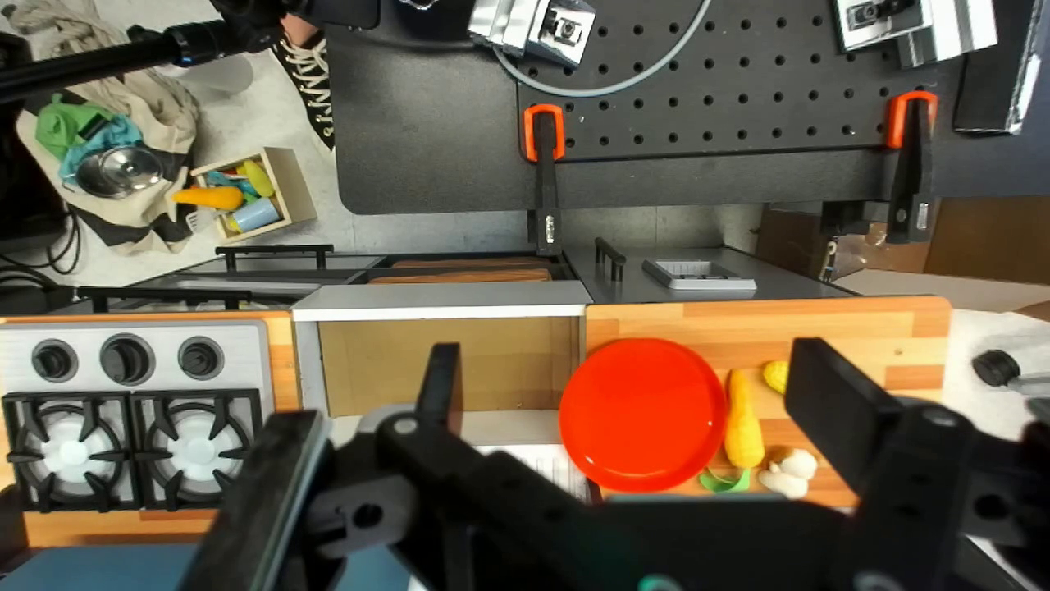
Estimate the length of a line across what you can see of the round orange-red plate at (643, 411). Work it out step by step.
Physical span ~ 18.5 cm
Opposite edges: (559, 415), (726, 415)
Span in the image = 726 - 559 = 167 px
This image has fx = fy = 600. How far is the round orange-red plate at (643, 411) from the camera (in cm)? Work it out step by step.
Depth = focal length * physical span / span in the image = 600 * 18.5 / 167 = 66.5 cm
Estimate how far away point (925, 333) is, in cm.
66.6
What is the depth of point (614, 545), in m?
0.076
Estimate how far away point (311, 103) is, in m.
1.085
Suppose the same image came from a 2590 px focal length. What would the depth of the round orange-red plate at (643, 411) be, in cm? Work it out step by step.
Depth = focal length * physical span / span in the image = 2590 * 18.5 / 167 = 286.9 cm
